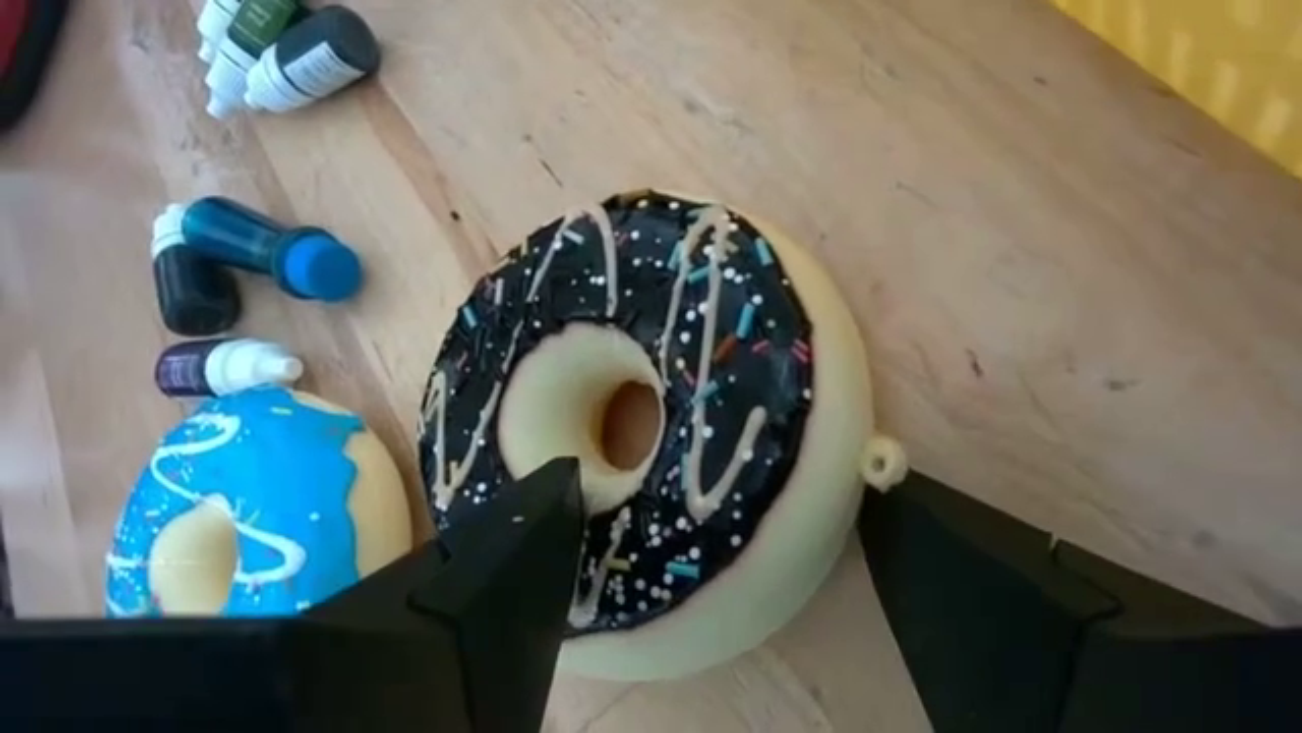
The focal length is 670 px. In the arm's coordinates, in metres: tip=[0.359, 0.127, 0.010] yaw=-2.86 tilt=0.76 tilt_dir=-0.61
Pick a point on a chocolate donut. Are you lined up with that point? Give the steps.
Chocolate donut: at (635, 424)
Going straight down, the gripper lands at: (720, 486)
Gap right in the picture ≈ -0.016 m
Gap up in the picture ≈ 0.011 m
Picture right, in the arm's axes = (cos(yaw), sin(yaw)) = (cos(-2.86), sin(-2.86)) = (-0.961, -0.278)
Picture up, in the arm's axes = (-sin(yaw), cos(yaw)) = (0.278, -0.961)
Move = gap right · picture right + gap up · picture up = -0.016 · (-0.961, -0.278) + 0.011 · (0.278, -0.961) = (0.018, -0.006) m
Goal = tip + move = (0.359, 0.127) + (0.018, -0.006) = (0.377, 0.121) m
Distance to move = √(0.018² + (-0.006)²) = 0.019 m
Lined up (within 0.02 m)? 0.019 < 0.02, so yes
